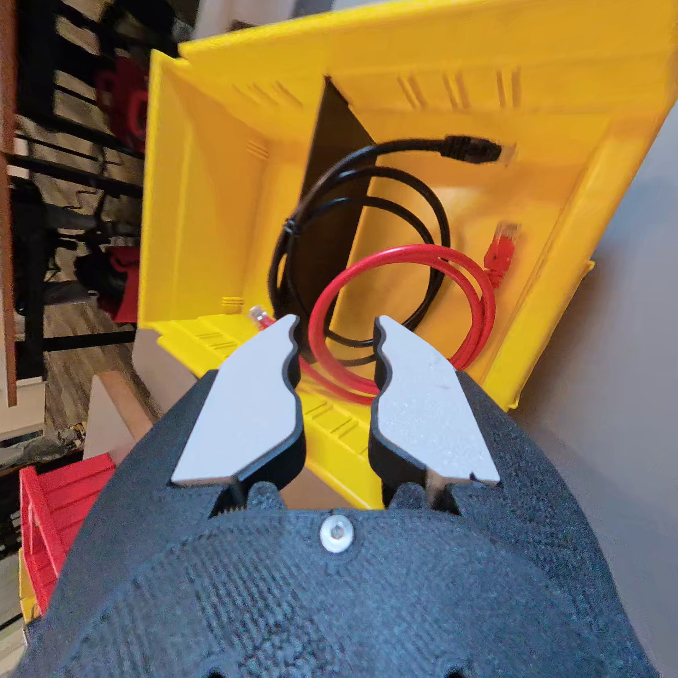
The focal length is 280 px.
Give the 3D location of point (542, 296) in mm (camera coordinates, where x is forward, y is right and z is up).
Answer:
(136, 98, 21)

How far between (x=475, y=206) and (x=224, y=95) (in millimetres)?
207

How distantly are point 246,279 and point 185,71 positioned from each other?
174 millimetres

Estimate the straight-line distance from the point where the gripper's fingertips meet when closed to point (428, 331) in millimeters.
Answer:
99

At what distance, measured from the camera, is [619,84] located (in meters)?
0.106

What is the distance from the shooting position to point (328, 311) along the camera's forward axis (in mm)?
245

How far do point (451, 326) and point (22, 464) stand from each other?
384.3 centimetres

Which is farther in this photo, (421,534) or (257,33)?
(257,33)

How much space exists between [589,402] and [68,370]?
4.460 m

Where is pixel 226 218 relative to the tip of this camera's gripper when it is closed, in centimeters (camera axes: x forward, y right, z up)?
(13.8, -11.2, 11.0)

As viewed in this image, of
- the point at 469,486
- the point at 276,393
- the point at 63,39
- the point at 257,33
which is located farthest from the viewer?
the point at 63,39

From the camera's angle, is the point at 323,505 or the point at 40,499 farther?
the point at 40,499

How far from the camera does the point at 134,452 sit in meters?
0.067

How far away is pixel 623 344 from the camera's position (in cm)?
16.0

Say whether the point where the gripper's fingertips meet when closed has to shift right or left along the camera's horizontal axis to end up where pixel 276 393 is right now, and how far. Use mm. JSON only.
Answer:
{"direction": "left", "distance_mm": 18}

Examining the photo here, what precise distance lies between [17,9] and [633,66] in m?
1.622

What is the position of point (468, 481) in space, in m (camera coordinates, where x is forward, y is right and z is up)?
(0.062, 0.028, -0.031)

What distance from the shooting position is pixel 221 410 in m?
0.078

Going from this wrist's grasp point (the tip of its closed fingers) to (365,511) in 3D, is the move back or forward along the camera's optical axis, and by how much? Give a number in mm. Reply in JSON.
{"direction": "back", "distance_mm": 91}

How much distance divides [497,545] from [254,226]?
0.325 meters

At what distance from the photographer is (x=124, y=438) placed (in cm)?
44.9

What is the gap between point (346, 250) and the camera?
0.235m

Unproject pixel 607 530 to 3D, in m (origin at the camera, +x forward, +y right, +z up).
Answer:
(0.172, 0.163, -0.116)

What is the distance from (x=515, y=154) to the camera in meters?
0.163

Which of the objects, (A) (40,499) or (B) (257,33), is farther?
(A) (40,499)

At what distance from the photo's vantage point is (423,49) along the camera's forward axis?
12.1 cm

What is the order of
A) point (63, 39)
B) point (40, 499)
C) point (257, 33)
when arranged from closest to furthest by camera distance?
point (257, 33)
point (40, 499)
point (63, 39)
